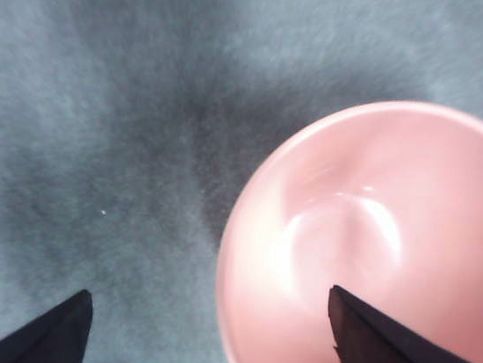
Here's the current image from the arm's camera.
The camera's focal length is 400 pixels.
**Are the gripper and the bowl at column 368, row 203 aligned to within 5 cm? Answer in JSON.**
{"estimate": false}

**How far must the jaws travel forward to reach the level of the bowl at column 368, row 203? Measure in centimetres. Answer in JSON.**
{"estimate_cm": 6.0}

